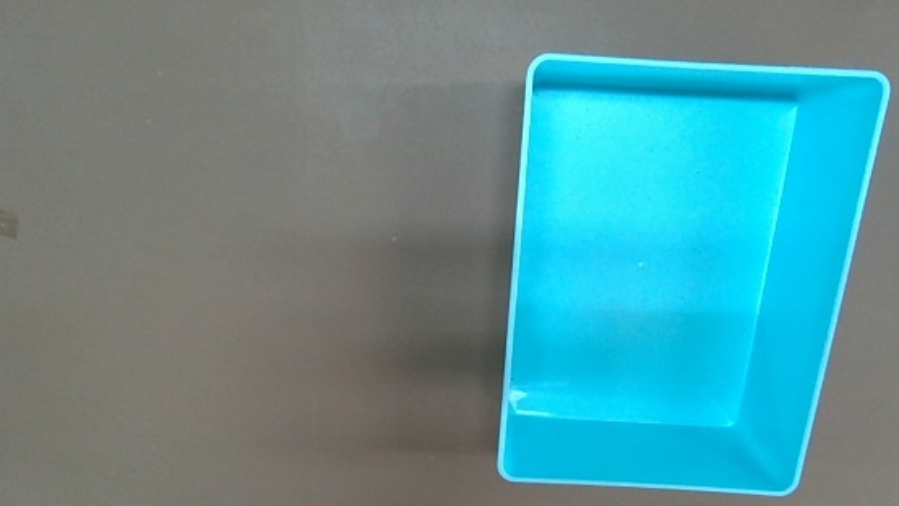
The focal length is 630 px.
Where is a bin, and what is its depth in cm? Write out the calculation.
Pixel: (831, 294)
Edges: (513, 263), (843, 287)
Span in the image = sqrt((843 - 513)^2 + (287 - 263)^2) = 331 px
Physical span ≈ 25.2 cm
Distance from the camera = focal length * physical span / span in the image = 630 * 25.2 / 331 = 48.0 cm
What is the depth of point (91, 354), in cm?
58.8
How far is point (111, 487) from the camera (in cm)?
62.7
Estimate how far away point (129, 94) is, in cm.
52.2
